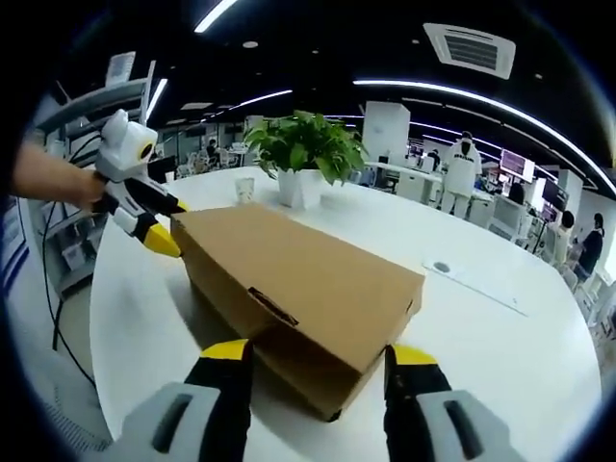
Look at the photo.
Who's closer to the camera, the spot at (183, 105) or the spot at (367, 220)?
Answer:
spot at (367, 220)
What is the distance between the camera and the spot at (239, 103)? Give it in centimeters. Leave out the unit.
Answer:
470.6
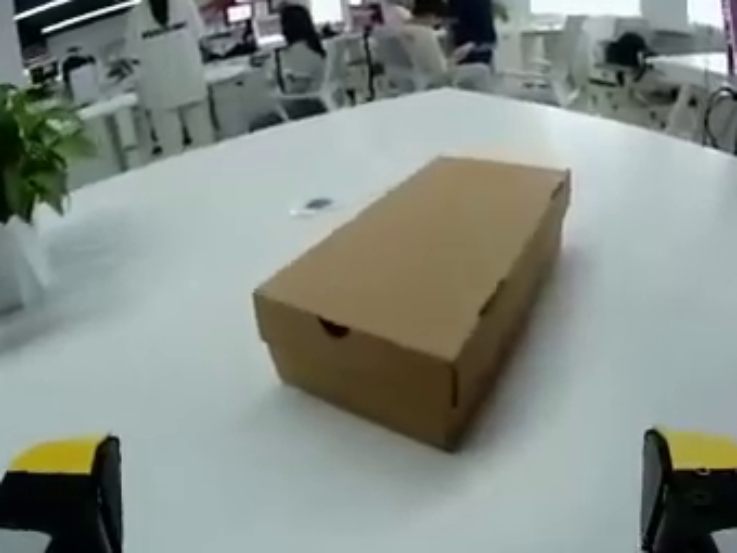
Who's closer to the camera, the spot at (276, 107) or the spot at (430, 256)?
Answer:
spot at (430, 256)
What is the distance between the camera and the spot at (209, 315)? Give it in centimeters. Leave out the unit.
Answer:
45.7
